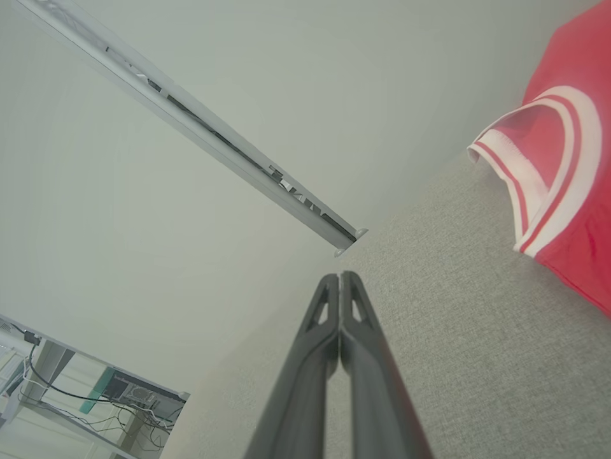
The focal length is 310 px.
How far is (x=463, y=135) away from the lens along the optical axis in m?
0.597

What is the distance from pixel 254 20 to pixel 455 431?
617mm

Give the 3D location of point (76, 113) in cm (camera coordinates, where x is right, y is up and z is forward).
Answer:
(-44.2, 22.4, 63.8)

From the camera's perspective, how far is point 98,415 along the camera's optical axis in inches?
56.94

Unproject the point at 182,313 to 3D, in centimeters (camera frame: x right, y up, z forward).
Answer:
(-36.1, -24.9, 97.2)

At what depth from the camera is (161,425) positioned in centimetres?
148.5

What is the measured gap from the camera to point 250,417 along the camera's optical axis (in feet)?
1.241

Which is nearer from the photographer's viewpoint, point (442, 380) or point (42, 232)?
point (442, 380)

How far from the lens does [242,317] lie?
38.29 inches

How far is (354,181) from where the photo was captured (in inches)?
27.08

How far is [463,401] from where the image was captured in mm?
168

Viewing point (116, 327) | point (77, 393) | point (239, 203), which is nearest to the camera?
point (239, 203)

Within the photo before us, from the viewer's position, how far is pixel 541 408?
134 millimetres

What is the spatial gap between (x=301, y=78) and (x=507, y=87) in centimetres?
37.6

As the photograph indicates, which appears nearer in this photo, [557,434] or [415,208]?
[557,434]

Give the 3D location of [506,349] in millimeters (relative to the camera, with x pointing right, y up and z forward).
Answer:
(111, -67, 164)

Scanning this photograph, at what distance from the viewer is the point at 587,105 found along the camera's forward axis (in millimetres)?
158

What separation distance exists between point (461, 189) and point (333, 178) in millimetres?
409

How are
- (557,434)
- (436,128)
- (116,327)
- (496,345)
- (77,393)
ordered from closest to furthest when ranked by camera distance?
(557,434) < (496,345) < (436,128) < (116,327) < (77,393)

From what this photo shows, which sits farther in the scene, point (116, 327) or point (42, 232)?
point (116, 327)

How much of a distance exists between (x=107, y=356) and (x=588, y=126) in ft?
4.417

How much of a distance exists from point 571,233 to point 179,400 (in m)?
1.550

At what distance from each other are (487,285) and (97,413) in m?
1.756
